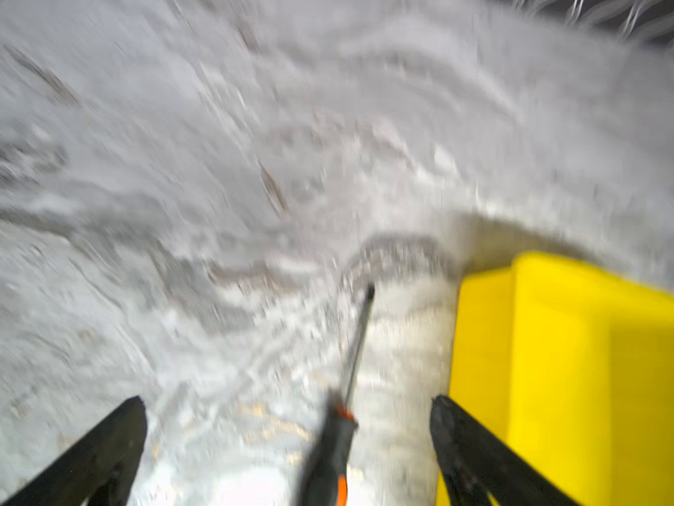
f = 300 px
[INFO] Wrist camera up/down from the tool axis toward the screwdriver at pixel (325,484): Down.
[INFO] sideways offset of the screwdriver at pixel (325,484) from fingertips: Right by 1.0 inches.
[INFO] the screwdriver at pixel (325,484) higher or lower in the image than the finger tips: Lower.
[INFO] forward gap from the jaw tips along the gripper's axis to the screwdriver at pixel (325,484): 2.4 inches.
